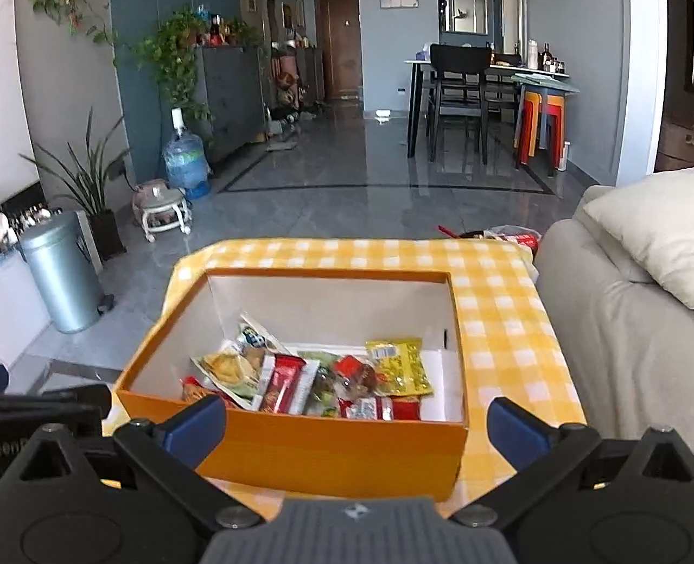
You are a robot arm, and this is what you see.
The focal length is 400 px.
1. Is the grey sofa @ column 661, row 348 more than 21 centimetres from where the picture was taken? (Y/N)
Y
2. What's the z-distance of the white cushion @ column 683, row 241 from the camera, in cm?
about 53.0 centimetres
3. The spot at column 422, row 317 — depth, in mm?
about 473 millimetres
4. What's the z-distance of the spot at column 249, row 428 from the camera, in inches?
about 11.6 inches
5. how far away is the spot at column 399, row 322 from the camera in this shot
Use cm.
about 48.2 centimetres
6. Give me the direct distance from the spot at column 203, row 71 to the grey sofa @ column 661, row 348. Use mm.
about 2873 millimetres
